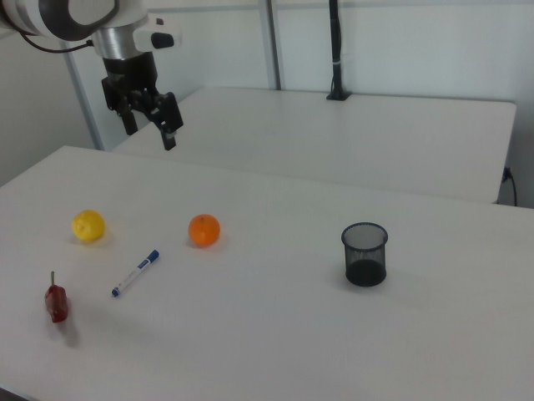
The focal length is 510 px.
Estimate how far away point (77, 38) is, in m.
0.649
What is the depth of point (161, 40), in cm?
74.0
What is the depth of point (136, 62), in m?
0.753
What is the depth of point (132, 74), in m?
0.760
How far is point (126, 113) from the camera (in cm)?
87.3
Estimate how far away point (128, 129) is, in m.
0.888
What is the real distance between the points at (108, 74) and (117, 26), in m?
0.090
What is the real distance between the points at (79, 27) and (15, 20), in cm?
8.8
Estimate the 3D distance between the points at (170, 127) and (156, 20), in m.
0.160
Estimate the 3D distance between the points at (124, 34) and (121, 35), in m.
0.005
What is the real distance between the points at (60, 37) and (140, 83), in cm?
15.7
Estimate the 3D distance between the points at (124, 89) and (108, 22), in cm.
10.8
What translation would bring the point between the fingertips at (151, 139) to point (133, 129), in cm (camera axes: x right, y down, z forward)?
-3.5, -2.0, 1.8
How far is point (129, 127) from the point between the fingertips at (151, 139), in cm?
4.7
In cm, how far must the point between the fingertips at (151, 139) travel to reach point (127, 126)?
4.9
